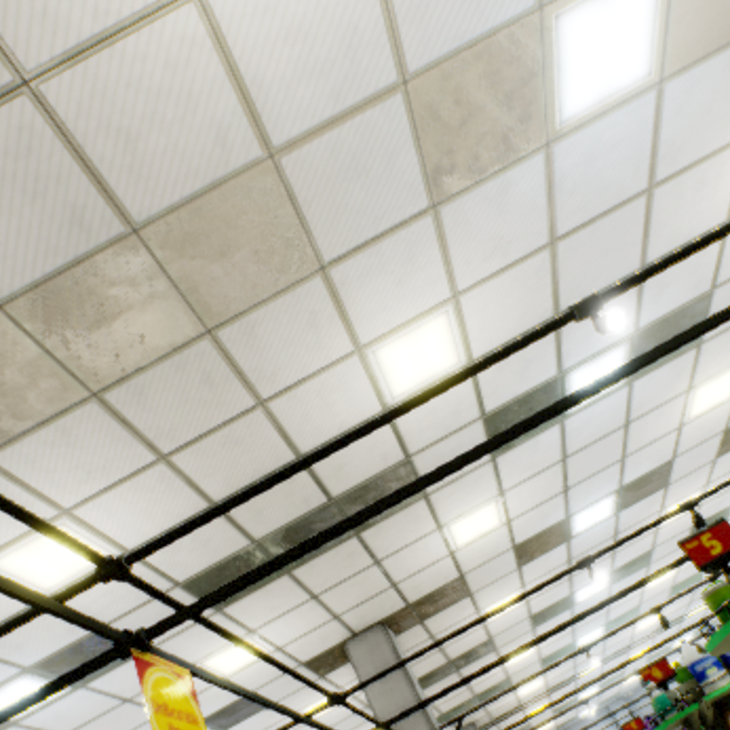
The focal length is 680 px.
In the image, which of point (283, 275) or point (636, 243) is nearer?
point (283, 275)

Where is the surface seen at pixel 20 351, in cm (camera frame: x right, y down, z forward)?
(-211, -5, 428)

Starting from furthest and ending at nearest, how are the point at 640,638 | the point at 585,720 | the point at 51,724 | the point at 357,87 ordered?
1. the point at 585,720
2. the point at 640,638
3. the point at 51,724
4. the point at 357,87

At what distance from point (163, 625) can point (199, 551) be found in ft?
11.4

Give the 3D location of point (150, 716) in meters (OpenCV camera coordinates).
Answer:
(-0.94, 1.55, 2.77)

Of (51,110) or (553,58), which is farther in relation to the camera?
(553,58)

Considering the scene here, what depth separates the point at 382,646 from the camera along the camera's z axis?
30.3ft

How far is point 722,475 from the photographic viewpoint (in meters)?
11.1

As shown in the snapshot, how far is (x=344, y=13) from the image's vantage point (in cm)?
384

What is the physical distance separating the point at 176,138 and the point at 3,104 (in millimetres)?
803

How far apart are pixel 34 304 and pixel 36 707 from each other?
5426mm

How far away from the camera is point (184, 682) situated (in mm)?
3263

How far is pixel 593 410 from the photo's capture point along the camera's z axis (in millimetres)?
7737

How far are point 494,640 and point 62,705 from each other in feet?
26.2

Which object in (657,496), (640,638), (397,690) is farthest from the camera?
(640,638)

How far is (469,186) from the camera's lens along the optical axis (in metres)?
4.89

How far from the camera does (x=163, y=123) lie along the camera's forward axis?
3.80 m

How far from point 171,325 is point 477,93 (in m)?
2.41

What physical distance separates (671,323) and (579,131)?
303cm

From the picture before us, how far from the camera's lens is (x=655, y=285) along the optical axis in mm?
6580

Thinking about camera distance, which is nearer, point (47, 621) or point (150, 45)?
point (150, 45)

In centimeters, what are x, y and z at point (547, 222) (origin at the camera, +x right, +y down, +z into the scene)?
(141, -104, 543)

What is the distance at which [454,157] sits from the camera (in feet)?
15.4
